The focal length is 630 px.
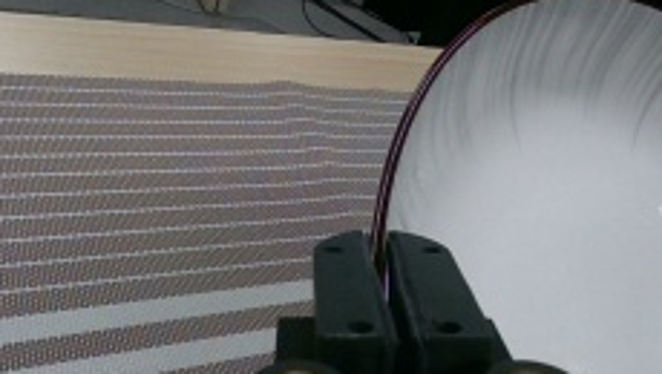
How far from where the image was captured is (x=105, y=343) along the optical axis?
237 mm

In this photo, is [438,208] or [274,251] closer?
[438,208]

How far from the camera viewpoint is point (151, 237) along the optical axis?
284 mm

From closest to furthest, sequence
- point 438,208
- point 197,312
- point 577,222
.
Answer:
point 438,208 < point 577,222 < point 197,312

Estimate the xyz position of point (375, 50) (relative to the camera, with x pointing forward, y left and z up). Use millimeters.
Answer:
(494, -34, 104)

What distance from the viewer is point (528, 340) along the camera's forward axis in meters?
0.164

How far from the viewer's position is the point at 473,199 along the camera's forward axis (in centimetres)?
16.9

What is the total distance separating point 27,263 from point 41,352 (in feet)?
0.141

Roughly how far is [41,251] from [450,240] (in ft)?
0.590

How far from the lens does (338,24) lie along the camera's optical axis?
1967 mm

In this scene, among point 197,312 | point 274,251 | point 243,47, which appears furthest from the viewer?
point 243,47

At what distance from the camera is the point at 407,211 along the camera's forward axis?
0.151 m

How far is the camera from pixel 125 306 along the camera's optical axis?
25.3cm

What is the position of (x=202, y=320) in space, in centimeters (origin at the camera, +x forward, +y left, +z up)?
(26.1, 5.4, -5.7)

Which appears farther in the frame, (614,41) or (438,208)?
(614,41)

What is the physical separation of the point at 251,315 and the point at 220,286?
0.78 inches

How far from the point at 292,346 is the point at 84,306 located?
0.614ft

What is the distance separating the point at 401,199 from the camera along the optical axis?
0.150 metres

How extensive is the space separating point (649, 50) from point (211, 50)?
0.286 m

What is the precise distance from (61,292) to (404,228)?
163 millimetres

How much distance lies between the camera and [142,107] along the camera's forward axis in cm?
34.7

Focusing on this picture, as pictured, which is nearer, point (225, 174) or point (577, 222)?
point (577, 222)

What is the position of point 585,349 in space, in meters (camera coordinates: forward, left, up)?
(0.171, -0.071, -0.045)
